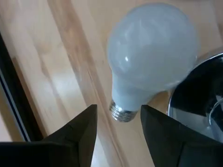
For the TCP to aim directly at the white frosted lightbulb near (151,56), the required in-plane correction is 17 mm right and 41 mm up.
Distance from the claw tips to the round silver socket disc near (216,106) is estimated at 72 mm.
